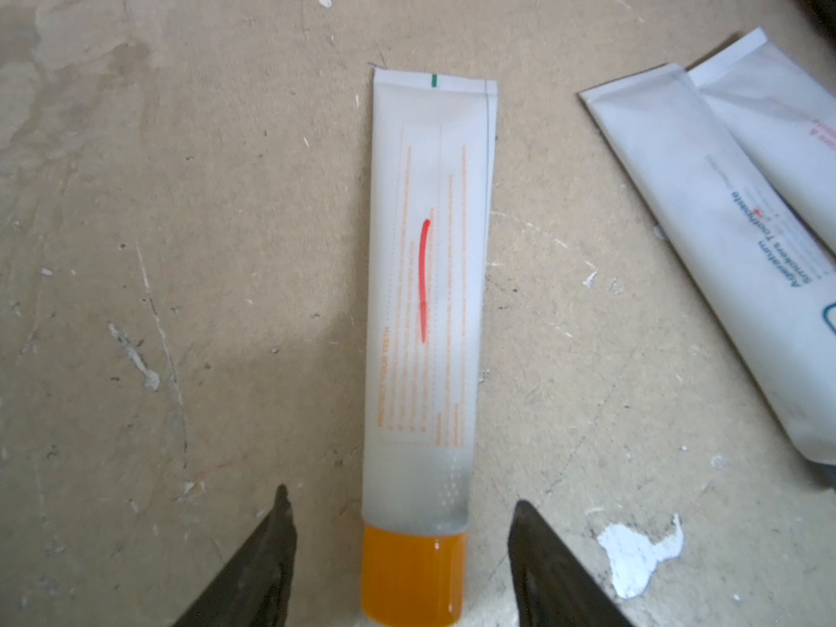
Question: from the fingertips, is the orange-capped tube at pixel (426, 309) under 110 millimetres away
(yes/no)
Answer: yes

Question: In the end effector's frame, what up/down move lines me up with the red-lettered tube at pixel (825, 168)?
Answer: up by 74 millimetres

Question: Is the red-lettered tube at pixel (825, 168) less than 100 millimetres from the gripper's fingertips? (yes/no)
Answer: no

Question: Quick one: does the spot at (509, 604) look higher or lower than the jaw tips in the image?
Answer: lower

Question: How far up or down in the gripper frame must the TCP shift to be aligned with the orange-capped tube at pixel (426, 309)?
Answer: up by 43 millimetres

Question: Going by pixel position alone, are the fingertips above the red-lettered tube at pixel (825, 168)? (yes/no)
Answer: no

